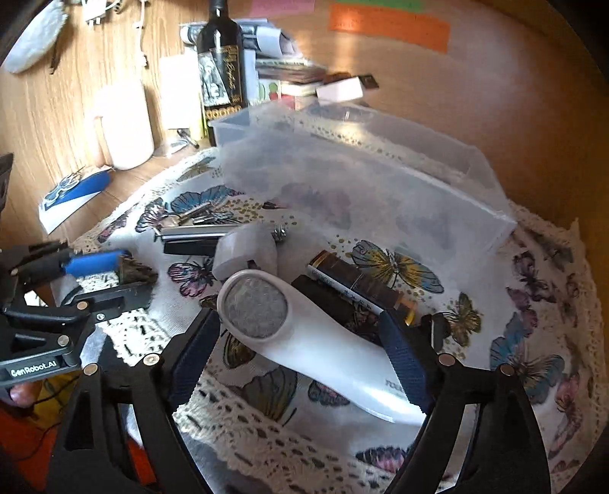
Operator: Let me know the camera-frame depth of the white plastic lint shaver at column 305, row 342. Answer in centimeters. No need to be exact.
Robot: 10 cm
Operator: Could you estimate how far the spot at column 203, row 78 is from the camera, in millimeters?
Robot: 245 mm
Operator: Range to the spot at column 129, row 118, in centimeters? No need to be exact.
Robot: 25 cm
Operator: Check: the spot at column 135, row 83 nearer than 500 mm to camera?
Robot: yes
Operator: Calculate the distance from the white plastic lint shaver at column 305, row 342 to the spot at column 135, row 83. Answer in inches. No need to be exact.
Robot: 16 in
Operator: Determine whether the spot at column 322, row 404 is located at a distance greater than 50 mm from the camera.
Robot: yes
